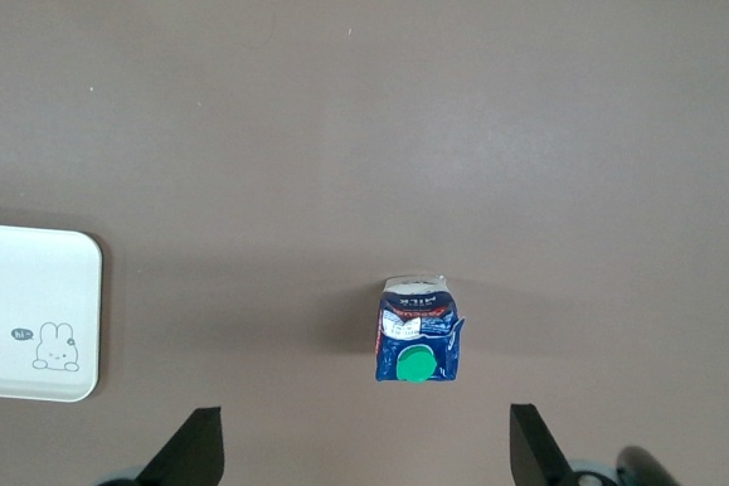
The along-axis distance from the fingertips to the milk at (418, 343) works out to 24.8cm.
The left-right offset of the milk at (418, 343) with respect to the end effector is 3.0cm right.
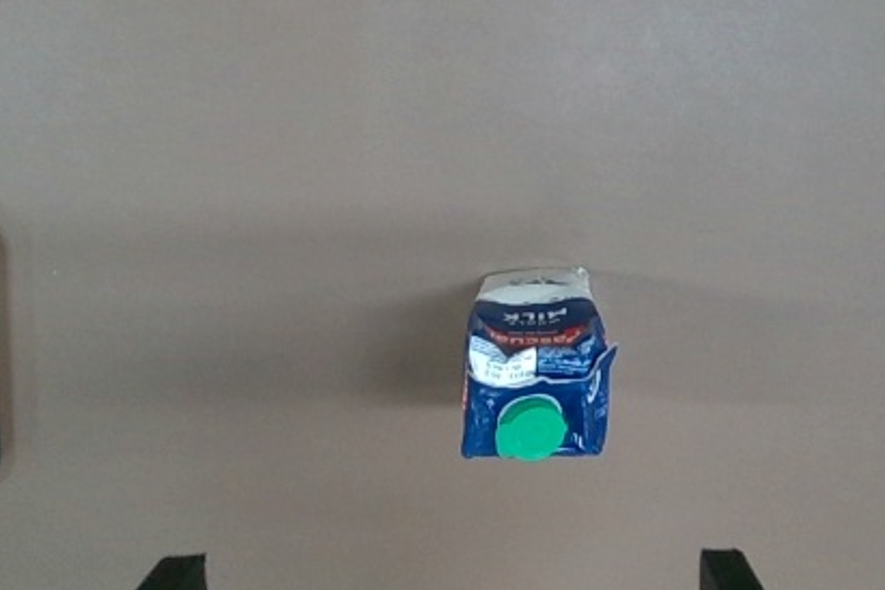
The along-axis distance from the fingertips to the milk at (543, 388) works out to 23.8cm.
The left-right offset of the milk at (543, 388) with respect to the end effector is 3.0cm right.
